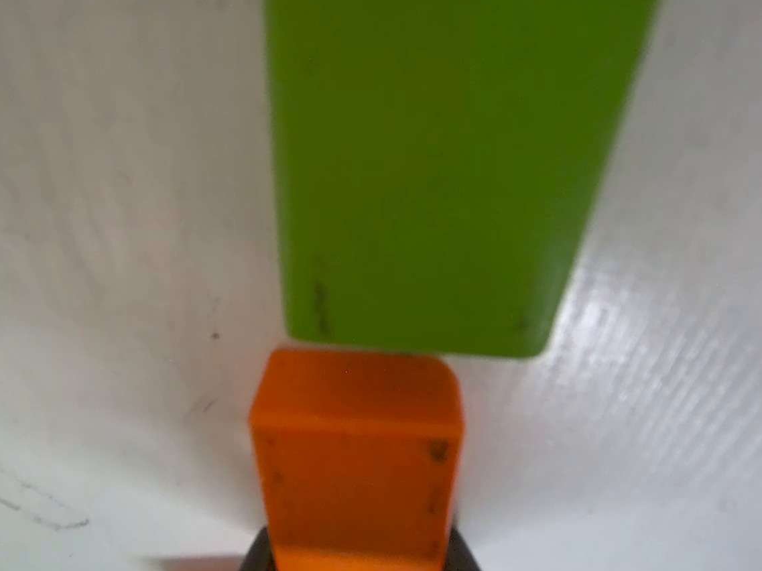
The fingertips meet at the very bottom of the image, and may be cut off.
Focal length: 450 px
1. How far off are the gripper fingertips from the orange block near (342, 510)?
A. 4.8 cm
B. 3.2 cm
B
